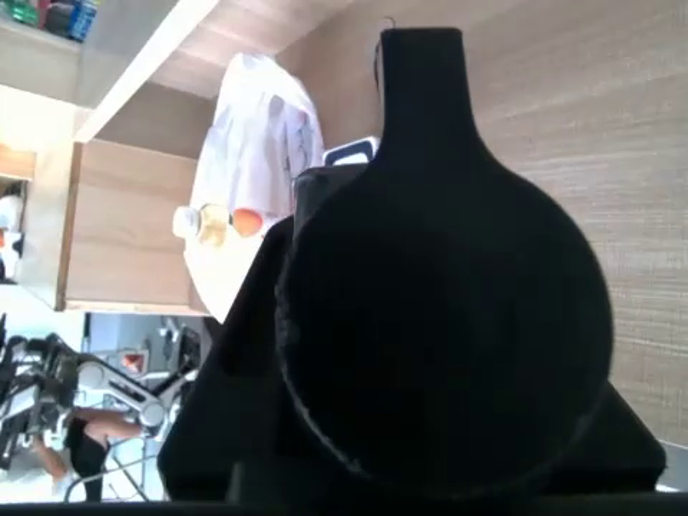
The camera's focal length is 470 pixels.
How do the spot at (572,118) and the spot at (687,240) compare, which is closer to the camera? spot at (687,240)
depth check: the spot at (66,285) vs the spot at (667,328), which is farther spot at (66,285)
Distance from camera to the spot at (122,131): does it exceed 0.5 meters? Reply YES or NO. YES
